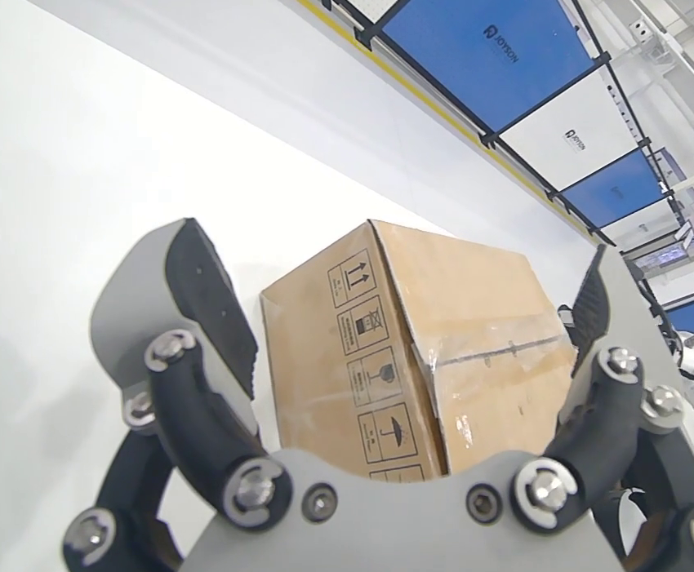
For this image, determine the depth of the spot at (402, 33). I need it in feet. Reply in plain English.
7.2 feet or so.

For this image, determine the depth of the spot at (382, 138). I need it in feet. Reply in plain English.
6.5 feet or so.

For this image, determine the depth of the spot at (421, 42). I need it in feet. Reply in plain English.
7.4 feet or so.

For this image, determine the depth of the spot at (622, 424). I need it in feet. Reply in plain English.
0.2 feet or so.

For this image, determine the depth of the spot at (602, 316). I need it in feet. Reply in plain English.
0.3 feet or so.

